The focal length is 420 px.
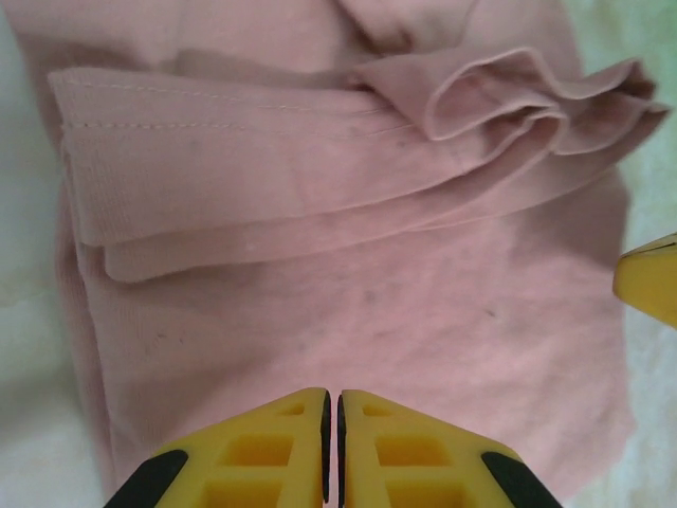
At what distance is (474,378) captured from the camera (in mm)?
153

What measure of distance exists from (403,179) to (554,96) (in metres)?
0.062

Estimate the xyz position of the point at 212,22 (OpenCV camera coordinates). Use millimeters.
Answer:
(-33, -65, 114)

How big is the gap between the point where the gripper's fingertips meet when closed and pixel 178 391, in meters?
0.037

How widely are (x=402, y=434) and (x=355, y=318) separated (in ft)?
0.185

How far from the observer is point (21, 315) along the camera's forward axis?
0.096 m

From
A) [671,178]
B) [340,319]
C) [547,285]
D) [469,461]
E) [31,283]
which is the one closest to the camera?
[469,461]

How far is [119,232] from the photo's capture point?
0.077m

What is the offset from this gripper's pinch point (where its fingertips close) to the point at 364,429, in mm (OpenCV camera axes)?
(5, -5, -22)

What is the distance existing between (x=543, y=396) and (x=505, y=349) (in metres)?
0.034

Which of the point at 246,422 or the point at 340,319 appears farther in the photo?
the point at 340,319

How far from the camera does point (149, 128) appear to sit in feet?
0.250

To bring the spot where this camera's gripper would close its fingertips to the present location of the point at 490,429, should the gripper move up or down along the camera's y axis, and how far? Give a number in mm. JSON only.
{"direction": "down", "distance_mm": 31}

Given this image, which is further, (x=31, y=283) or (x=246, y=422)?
(x=31, y=283)

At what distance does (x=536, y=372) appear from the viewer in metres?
0.172

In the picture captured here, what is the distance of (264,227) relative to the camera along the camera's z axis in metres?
0.098

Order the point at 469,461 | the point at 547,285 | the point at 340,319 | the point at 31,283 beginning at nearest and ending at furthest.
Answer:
the point at 469,461 → the point at 31,283 → the point at 340,319 → the point at 547,285

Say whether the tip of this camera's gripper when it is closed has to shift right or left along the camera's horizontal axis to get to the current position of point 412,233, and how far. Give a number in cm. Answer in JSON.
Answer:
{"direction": "right", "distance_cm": 2.5}

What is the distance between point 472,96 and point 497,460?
0.309 ft

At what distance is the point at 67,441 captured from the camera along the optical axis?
0.100 metres

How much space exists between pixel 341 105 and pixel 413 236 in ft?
0.158

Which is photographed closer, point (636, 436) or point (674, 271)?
point (674, 271)

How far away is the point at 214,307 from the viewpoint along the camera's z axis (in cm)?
10.2

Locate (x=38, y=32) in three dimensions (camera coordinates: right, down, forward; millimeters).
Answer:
(-59, -45, 83)

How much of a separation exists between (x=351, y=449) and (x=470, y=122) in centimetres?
8.9

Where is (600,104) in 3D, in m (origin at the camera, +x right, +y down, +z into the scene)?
(0.103, -0.059, 0.158)

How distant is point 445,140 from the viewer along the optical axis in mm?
118
